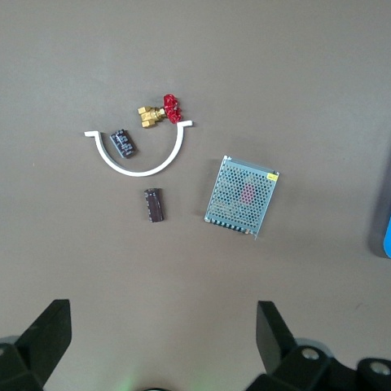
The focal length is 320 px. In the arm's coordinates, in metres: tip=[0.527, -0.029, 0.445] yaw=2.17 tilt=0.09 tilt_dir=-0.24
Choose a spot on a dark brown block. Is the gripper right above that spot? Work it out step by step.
Dark brown block: pixel (155, 204)
Where the gripper would land: (194, 196)
Gap right in the image ≈ -0.072 m
Gap up in the image ≈ -0.013 m
Image right, in the arm's axes = (cos(yaw), sin(yaw)) = (cos(2.17), sin(2.17)) = (-0.564, 0.826)
Image up, in the arm's axes = (-sin(yaw), cos(yaw)) = (-0.826, -0.564)
Move = gap right · image right + gap up · image up = -0.072 · (-0.564, 0.826) + (-0.013) · (-0.826, -0.564) = (0.051, -0.052) m
Goal = tip + move = (0.527, -0.029) + (0.051, -0.052) = (0.578, -0.081) m
Length of the move = √(0.051² + (-0.052)²) = 0.073 m
Lined up (within 0.02 m)? 0.073 ≥ 0.02, so no
